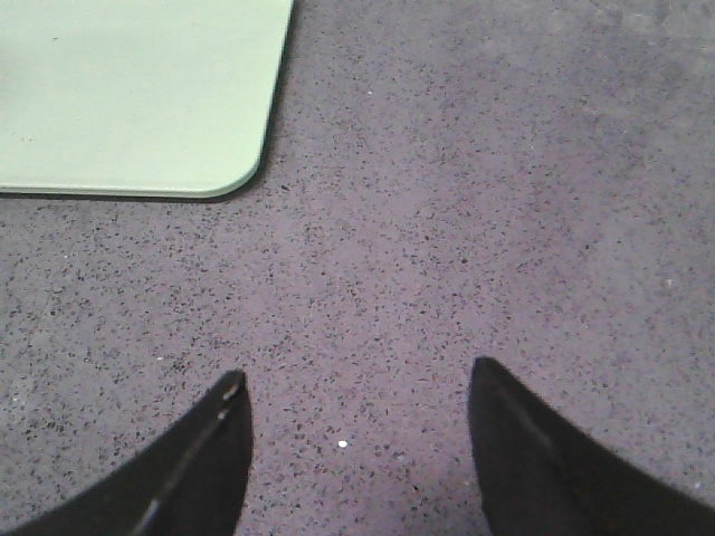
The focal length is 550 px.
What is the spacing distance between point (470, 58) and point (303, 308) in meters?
0.260

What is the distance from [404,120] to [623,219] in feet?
0.524

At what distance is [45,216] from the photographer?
34.7 cm

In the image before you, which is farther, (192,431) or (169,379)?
(169,379)

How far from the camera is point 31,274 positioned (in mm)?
321

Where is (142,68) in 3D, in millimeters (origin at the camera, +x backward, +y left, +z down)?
(-433, 165, -146)

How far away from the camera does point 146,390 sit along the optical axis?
0.278 metres

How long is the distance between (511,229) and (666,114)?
0.539 feet

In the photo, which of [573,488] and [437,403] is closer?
[573,488]

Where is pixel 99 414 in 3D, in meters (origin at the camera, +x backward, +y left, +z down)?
(-0.270, 0.124, 0.078)

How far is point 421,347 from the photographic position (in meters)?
0.289

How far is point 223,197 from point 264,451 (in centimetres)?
16.7

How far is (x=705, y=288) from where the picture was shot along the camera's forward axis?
1.010 ft

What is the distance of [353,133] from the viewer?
390 mm

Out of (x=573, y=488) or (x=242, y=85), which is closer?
(x=573, y=488)

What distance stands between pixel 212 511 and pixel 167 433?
14mm

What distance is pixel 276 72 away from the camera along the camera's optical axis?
0.417 m

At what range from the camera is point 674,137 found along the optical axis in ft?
1.248

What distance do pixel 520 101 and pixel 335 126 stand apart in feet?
0.452

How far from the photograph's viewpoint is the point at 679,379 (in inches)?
10.90

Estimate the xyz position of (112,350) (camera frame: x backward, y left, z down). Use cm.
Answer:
(-29.2, 12.7, 5.0)

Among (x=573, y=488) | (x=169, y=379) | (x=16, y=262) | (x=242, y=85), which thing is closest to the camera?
(x=573, y=488)

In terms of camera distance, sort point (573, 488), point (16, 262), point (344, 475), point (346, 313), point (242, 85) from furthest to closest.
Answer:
1. point (242, 85)
2. point (16, 262)
3. point (346, 313)
4. point (344, 475)
5. point (573, 488)
